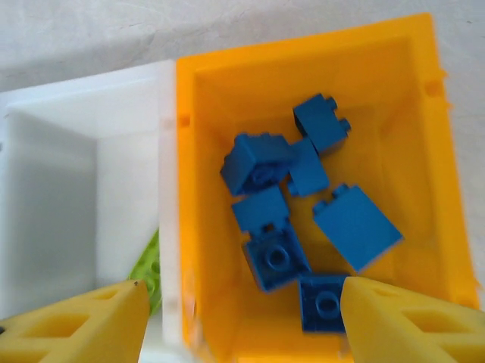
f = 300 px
Query: Which side of the blue lego at (354, 224), right or left in the image, would need padding to protect it from a sideways knock against the blue brick at (258, 162)?
Result: left
Query: After turning the image 90 degrees counterclockwise, is the small lime-green plastic brick at (145, 270) above or below the blue lego at (354, 224)?
Result: below
Query: Which direction, right or left, is a sideways-moving arm going if it passes over the blue brick at (258, 162) before the small lime-green plastic brick at (145, 270)?
Result: left
Query: If a gradient fades the image to black at its bottom edge, which of the blue brick at (258, 162) or the blue lego at (354, 224) would be dimmed more?
Result: the blue lego
Query: If this photo were printed on thin paper and viewed from the printed side, on which side would the orange bin at (383, 75) be: right or left?
Result: right
